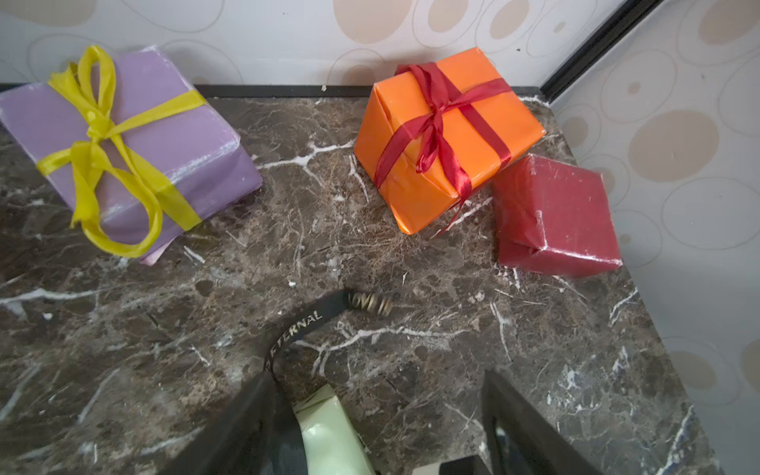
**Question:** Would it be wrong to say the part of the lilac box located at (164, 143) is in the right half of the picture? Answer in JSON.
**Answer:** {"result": "yes"}

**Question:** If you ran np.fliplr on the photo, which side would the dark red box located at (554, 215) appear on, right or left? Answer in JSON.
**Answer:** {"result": "left"}

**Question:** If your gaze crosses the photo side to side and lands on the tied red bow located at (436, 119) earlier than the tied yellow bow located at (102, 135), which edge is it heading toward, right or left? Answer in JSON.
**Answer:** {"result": "left"}

